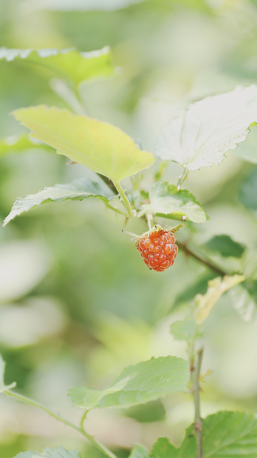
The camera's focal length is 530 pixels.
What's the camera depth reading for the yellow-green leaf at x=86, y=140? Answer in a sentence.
The camera sees the yellow-green leaf at x=86, y=140 at a depth of 16 centimetres.
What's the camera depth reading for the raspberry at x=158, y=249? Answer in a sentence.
The camera sees the raspberry at x=158, y=249 at a depth of 19 centimetres.
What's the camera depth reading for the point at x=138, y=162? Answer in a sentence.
The camera sees the point at x=138, y=162 at a depth of 17 centimetres.
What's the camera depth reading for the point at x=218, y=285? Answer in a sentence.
The camera sees the point at x=218, y=285 at a depth of 22 centimetres.
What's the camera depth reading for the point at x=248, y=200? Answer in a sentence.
The camera sees the point at x=248, y=200 at a depth of 27 centimetres.
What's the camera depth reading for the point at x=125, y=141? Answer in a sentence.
The camera sees the point at x=125, y=141 at a depth of 16 centimetres.
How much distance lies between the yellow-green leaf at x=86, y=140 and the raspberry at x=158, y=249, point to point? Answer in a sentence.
The Euclidean distance from the yellow-green leaf at x=86, y=140 to the raspberry at x=158, y=249 measures 5 centimetres.
